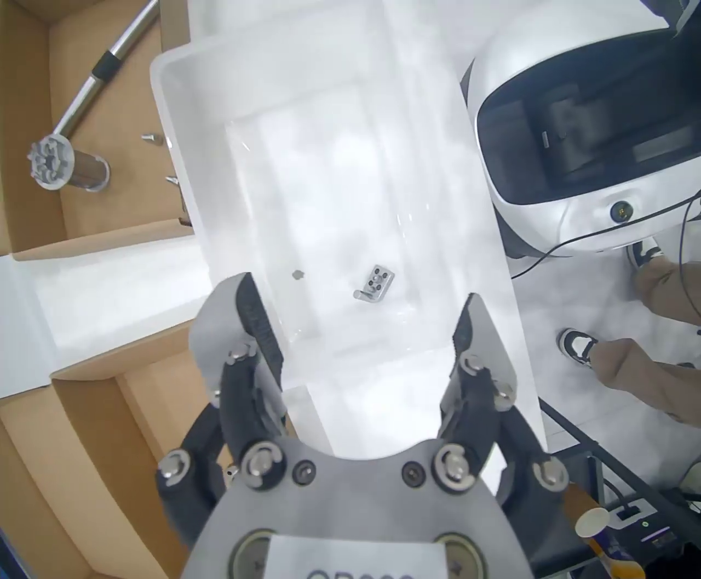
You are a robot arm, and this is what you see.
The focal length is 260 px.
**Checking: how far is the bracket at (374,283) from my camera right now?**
~30.4 cm.

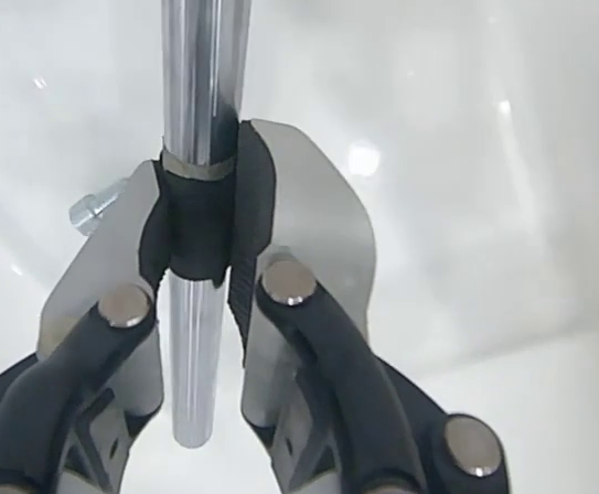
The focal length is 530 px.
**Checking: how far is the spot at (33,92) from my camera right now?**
~14.6 cm.

